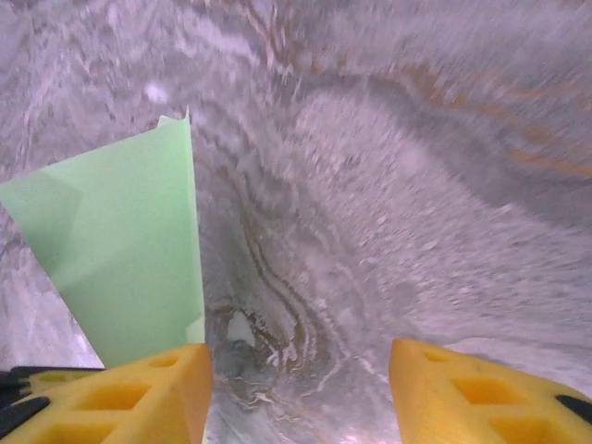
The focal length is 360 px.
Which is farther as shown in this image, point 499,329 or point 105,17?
point 105,17

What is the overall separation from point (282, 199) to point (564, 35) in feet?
0.420

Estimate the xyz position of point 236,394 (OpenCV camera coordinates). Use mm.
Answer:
(-34, 96, 201)

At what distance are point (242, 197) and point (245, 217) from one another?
0.012 meters

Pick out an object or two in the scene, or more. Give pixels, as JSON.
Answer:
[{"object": "paper plane", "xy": [120, 250]}]

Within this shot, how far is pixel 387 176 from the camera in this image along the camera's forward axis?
153 millimetres

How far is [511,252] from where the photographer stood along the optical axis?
0.409 feet

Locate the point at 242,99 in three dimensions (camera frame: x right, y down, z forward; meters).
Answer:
(-0.031, -0.071, 0.207)

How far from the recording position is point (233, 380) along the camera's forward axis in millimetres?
203

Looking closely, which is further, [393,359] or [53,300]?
[53,300]

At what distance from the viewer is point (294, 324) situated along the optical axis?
0.588ft

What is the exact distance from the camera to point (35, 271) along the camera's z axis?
1.276 ft

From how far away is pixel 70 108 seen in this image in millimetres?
352

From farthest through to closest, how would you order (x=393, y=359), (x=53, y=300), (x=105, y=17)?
(x=53, y=300), (x=105, y=17), (x=393, y=359)

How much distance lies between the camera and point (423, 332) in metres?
0.141

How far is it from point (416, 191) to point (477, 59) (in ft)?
0.174

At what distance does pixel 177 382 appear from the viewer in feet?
0.234

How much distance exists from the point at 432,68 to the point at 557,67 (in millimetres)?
42
